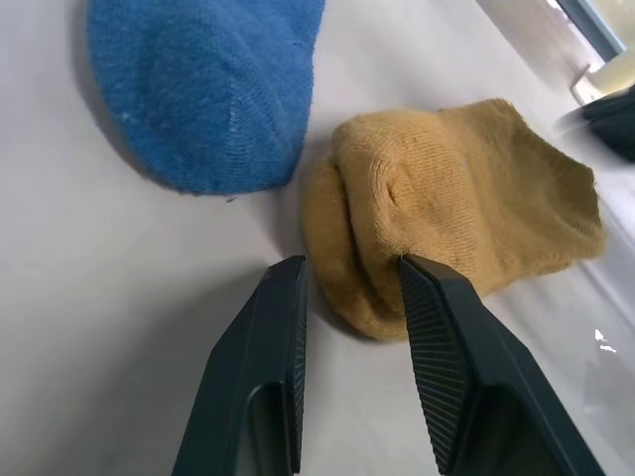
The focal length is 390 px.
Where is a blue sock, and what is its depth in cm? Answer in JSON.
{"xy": [209, 89], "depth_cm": 10.0}
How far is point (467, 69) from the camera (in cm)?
26.4
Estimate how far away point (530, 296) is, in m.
0.171
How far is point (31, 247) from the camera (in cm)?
8.1
